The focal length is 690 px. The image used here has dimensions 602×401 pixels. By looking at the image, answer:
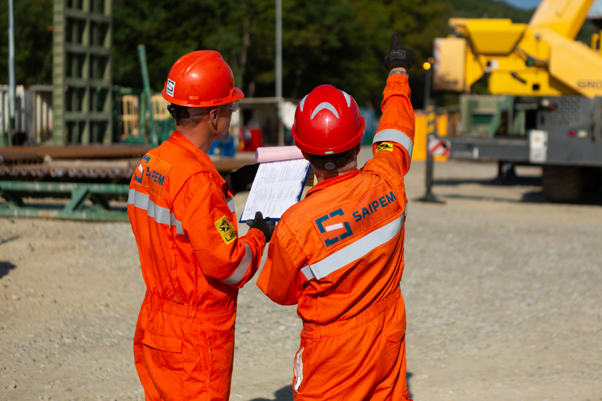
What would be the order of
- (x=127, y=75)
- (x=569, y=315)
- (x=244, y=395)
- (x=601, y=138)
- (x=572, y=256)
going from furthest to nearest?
1. (x=127, y=75)
2. (x=601, y=138)
3. (x=572, y=256)
4. (x=569, y=315)
5. (x=244, y=395)

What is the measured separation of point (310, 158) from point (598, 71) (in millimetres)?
12078

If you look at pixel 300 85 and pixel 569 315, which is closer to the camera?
pixel 569 315

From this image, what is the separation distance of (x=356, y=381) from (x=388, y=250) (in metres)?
0.49

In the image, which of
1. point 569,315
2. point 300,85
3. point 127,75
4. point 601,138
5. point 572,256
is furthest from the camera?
point 300,85

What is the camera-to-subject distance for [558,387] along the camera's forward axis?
4.52 meters

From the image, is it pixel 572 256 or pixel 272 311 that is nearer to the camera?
pixel 272 311

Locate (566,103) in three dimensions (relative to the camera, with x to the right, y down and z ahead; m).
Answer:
(4.86, -1.78, 12.56)

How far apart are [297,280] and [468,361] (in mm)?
3074

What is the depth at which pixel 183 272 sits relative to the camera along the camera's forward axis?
2.62 meters

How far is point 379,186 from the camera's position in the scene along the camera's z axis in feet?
8.18

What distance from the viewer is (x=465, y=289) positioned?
7008 mm

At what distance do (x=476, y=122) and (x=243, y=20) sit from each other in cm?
2673

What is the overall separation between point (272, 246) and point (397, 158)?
0.64 metres

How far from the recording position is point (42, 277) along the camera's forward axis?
22.6 ft

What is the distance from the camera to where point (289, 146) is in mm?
3018

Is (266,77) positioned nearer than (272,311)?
No

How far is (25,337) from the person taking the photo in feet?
17.5

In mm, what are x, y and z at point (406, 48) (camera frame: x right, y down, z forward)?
(468, -677, 3047)

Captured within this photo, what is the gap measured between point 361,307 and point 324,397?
358 mm

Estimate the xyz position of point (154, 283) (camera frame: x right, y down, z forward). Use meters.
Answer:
(-0.58, 0.33, 2.71)

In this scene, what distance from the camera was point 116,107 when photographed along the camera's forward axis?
15.9 metres

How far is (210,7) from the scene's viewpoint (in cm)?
4506
